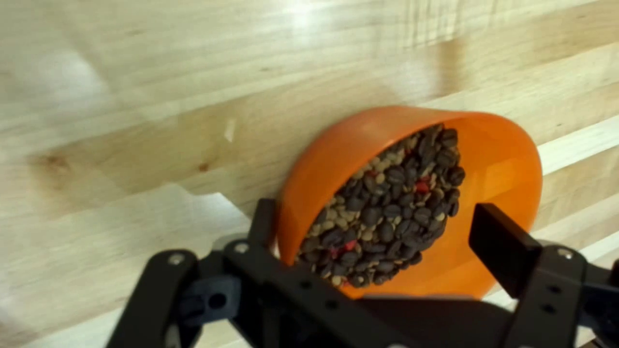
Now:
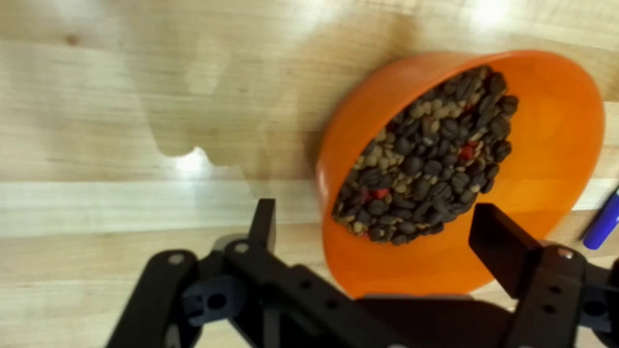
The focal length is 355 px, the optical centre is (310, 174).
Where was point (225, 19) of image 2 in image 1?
[309, 105]
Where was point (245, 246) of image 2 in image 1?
on the gripper
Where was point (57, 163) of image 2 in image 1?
hidden
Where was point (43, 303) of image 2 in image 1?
out of view
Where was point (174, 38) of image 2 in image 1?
[275, 135]
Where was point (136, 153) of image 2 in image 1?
hidden
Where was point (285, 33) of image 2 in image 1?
[356, 95]
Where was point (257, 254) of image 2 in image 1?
on the gripper
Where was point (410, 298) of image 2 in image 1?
on the gripper
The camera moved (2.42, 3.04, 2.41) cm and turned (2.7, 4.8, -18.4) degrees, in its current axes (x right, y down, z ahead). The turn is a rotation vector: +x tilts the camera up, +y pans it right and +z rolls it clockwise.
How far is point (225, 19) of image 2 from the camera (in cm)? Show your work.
In image 1: (309, 105)
Lens distortion: small
With the camera's turn undone = (309, 105) rotated by (-2.7, -4.8, 18.4) degrees = (299, 120)
Disparity in y = 120 - 19 = 101 px
Pixels from centre = 120 - 174 = -54 px
Depth = (focal length · move down - pixels from centre · move ahead) / disparity = (355 · 3.04 - (-54) · 2.41) / 101 = (1079.2 - (-130.14)) / 101 = 1209.34 / 101 = 12.0 cm
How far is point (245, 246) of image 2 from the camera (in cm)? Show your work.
In image 1: it moves with the camera, so can't triangulate
Estimated depth ≈ 11.4 cm
